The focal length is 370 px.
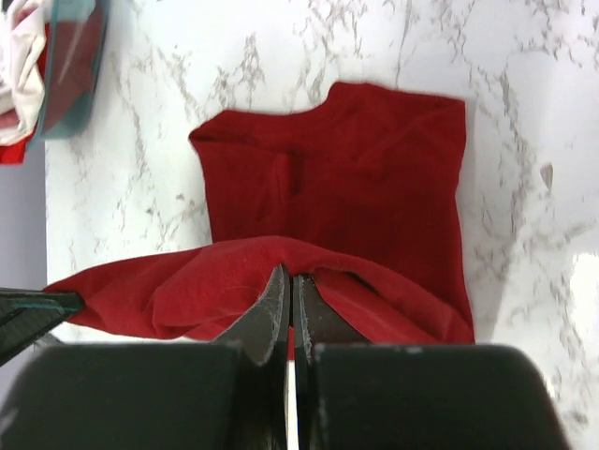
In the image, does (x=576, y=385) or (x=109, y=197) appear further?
(x=109, y=197)

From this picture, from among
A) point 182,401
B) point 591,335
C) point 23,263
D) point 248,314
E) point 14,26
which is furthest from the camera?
point 23,263

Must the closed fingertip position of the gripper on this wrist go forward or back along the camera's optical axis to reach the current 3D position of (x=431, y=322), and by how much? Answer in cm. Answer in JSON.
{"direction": "forward", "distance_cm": 8.2}

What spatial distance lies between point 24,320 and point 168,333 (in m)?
0.10

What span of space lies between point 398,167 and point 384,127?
3.3 cm

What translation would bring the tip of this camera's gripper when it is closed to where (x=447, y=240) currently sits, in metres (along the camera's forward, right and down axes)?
(0.117, 0.111, -0.010)

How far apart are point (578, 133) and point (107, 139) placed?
0.52m

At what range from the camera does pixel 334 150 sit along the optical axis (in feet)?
1.03

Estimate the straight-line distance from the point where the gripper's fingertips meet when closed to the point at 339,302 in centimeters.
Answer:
4.1

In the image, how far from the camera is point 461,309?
0.26 metres

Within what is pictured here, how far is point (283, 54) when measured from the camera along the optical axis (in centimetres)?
33.5

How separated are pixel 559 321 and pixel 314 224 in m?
0.19

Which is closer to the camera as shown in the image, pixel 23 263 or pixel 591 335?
pixel 591 335

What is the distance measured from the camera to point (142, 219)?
1.561 feet

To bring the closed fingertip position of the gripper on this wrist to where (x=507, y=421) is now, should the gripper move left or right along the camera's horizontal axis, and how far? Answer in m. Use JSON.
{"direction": "right", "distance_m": 0.019}

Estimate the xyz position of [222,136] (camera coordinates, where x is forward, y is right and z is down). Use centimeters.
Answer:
(36.9, -7.6, -9.0)

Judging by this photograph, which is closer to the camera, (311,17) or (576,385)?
(576,385)

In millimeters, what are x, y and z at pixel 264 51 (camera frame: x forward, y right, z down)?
(345, -32, -166)

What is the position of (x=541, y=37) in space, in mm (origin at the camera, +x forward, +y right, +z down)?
(230, 155, -119)

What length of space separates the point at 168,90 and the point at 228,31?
0.353 feet

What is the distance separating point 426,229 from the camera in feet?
0.90

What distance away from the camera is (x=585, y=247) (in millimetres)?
229

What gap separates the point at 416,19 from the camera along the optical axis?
269 millimetres

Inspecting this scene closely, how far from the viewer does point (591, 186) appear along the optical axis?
0.22m

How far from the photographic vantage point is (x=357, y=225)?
0.988ft

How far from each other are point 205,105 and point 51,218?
40.6 centimetres

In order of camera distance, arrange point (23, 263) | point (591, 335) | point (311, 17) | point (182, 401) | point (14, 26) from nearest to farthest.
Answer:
1. point (182, 401)
2. point (591, 335)
3. point (311, 17)
4. point (14, 26)
5. point (23, 263)
